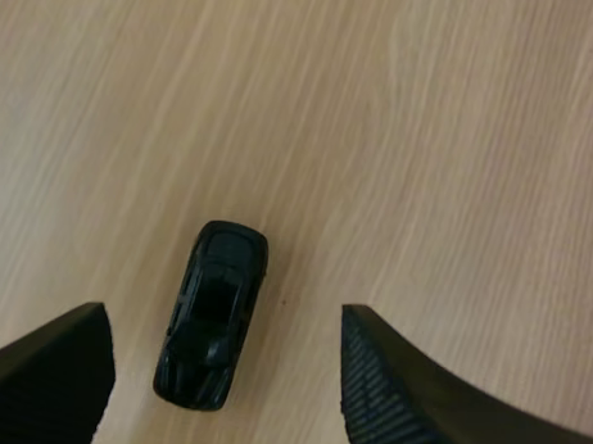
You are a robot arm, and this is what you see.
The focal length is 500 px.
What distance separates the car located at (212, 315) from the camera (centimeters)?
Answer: About 17.6 centimeters
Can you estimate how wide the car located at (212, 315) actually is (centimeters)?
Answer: About 2.8 centimeters
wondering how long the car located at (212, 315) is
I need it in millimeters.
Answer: About 67 millimeters
